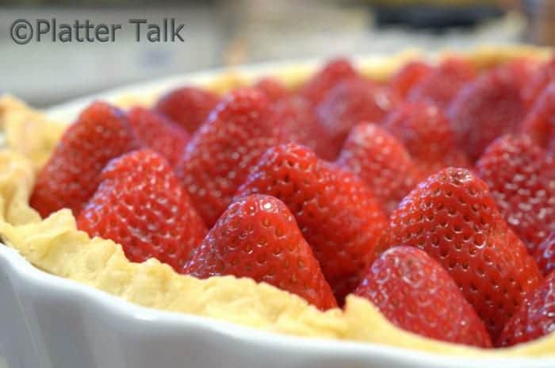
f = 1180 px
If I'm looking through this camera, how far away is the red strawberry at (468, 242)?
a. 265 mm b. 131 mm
a.
